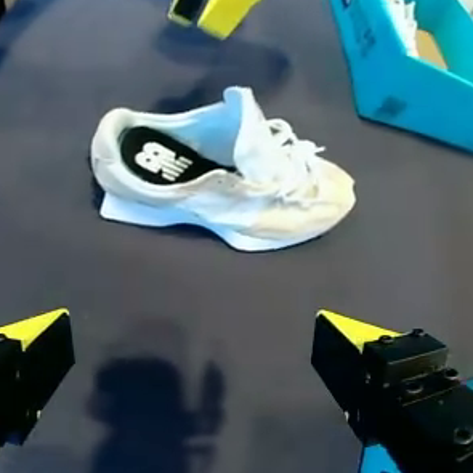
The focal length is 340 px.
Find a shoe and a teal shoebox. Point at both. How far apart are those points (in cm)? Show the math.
Shoe: at (212, 153), depth ≈ 35.4 cm
Teal shoebox: at (454, 97), depth ≈ 37.6 cm
Difference across the image ≈ 38.1 cm
Depth difference = 37.6 − 35.4 = 2.2 cm
Straight-line distance = √(difference across the image² + depth difference²) = √(38.1² + 2.2²) = 38.2 cm
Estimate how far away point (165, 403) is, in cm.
29.3
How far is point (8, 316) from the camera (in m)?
0.31
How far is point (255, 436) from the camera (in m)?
0.28
